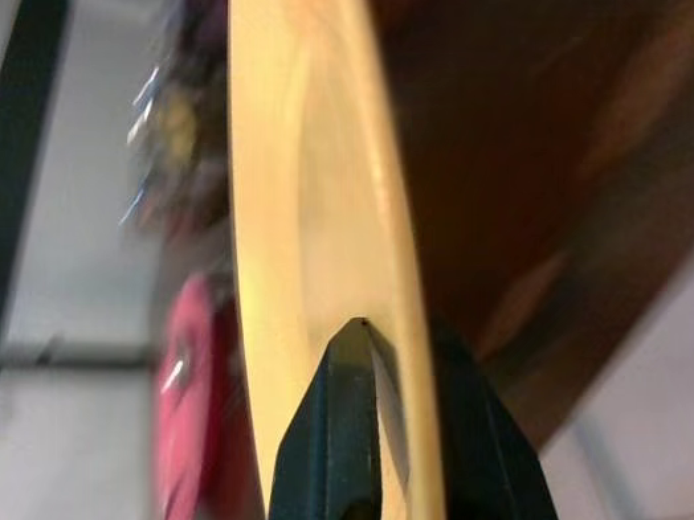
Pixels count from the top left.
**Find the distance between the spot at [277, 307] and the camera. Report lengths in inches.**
8.1

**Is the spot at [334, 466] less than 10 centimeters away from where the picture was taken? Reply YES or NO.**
YES.

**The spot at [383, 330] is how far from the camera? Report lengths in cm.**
9.9

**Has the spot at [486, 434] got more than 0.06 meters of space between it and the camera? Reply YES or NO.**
YES.

